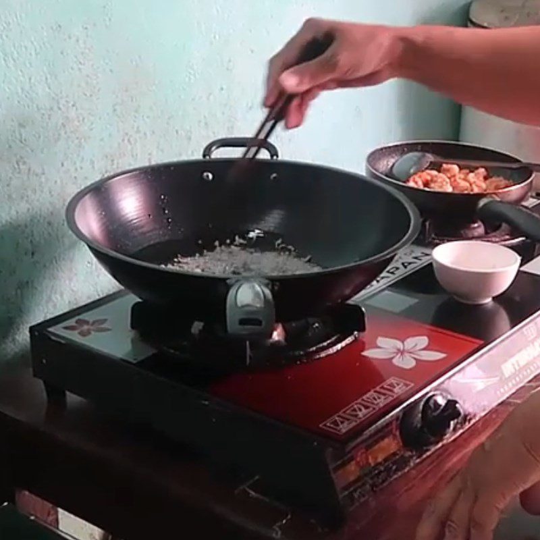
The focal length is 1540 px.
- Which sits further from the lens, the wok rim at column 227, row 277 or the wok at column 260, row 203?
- The wok.
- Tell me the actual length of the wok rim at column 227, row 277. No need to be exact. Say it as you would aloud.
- One foot.
